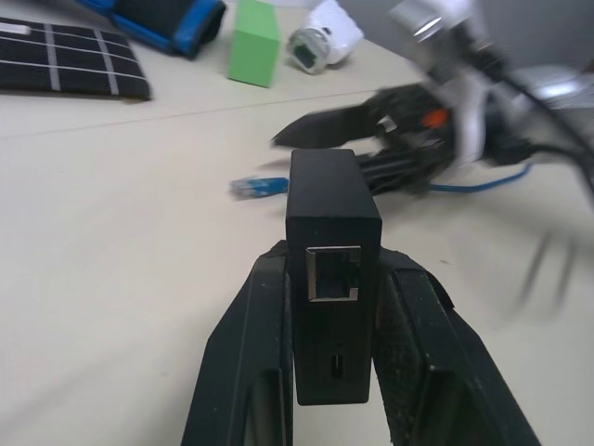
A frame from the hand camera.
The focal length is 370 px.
Prompt: pixel x=420, y=128 further than 9 centimetres from cam
(Y/N)
Response: Y.

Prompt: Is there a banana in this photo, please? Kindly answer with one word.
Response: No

Prompt: I'd like the distance from the camera to pixel x=429, y=228. Roughly is fine.
Response: Approx. 27 centimetres.

Prompt: am i right that the small black box at x=331, y=259 is further from camera than pixel x=72, y=92
(Y/N)
Response: N.

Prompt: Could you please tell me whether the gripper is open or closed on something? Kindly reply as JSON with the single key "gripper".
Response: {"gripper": "closed"}

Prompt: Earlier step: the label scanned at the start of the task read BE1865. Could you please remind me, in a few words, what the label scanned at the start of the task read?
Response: It read BE1865

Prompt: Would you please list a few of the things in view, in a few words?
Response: Black box, green block, robot arm, blue cable

